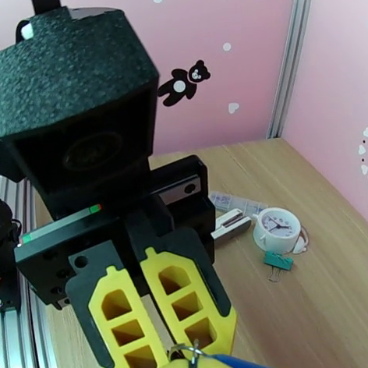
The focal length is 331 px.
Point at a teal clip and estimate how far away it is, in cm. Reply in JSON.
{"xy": [278, 260], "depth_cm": 57.5}
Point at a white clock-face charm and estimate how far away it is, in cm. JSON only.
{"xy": [278, 229], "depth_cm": 60.8}
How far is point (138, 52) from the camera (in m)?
0.074
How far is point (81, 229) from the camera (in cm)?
13.5
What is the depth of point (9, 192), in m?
0.664
